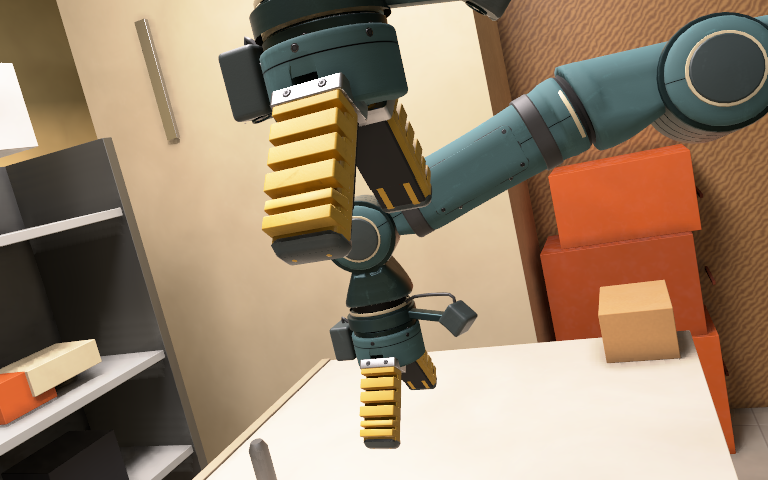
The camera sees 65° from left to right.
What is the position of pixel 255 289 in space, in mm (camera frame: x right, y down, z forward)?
(-505, 195, 2371)

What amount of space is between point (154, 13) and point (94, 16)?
11.28 inches

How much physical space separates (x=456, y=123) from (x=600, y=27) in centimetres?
67.6

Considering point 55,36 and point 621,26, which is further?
point 55,36

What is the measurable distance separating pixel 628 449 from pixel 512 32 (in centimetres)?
174.2

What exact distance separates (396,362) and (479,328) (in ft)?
5.09

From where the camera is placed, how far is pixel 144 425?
1950 mm

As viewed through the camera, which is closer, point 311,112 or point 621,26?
point 311,112

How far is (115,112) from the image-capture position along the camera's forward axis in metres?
2.41

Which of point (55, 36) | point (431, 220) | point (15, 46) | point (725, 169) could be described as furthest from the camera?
point (55, 36)

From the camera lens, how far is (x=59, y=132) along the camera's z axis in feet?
12.04

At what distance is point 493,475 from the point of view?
2.904 feet

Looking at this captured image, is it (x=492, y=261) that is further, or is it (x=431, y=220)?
(x=492, y=261)

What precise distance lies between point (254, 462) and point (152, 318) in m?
1.17

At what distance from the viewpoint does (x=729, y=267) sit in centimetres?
216.7

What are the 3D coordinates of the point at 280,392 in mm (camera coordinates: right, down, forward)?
(-419, 618, 2444)

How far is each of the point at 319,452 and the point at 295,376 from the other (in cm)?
135.6

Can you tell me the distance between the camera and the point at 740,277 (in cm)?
216.2

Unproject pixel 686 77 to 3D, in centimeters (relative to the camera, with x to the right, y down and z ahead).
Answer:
(24.5, -13.1, 48.8)

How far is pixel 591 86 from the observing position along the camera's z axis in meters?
0.52

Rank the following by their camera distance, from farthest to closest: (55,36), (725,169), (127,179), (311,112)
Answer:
(55,36) > (127,179) > (725,169) > (311,112)

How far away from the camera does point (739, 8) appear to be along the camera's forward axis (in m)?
1.98

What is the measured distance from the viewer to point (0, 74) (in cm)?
153.5
